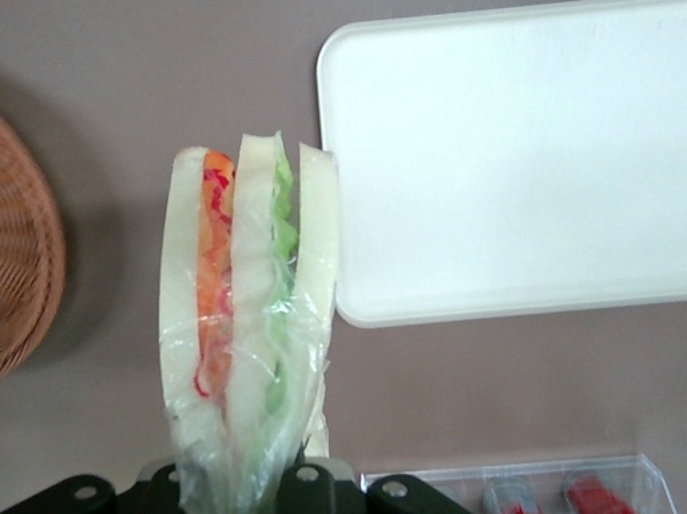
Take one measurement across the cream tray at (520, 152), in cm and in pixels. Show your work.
Real size ≈ 27.3 cm
Edges: (515, 8), (541, 311)
Apparent size = √((541 − 515)² + (311 − 8)²) = 304 px
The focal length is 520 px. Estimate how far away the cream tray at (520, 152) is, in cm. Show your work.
Depth = focal length × real size / apparent size = 520 × 27.3 / 304 = 46.7 cm
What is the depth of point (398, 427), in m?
0.548
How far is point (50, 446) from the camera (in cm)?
55.8
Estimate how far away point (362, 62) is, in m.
0.428
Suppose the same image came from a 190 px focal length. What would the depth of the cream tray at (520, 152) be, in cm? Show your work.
Depth = focal length × real size / apparent size = 190 × 27.3 / 304 = 17.1 cm
